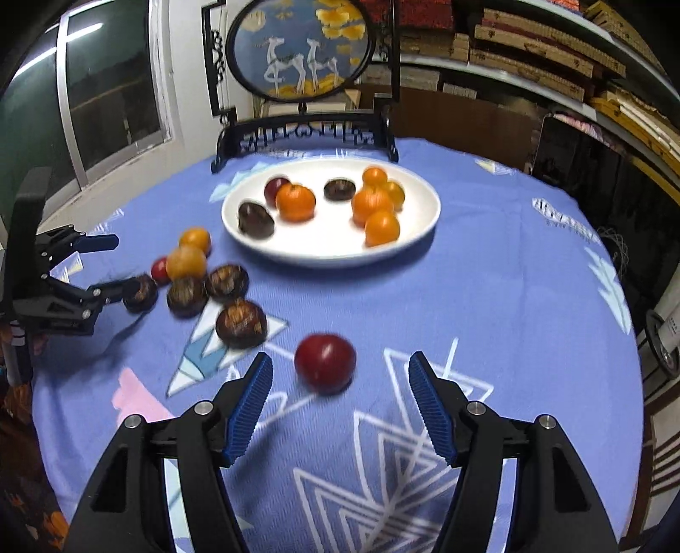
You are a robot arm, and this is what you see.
Carrying the blue patterned cloth seen at <489, 298> to the lone red plum means a horizontal move to the left in the frame.
the lone red plum is the destination; in depth from the camera, the blue patterned cloth seen at <489, 298> goes closer
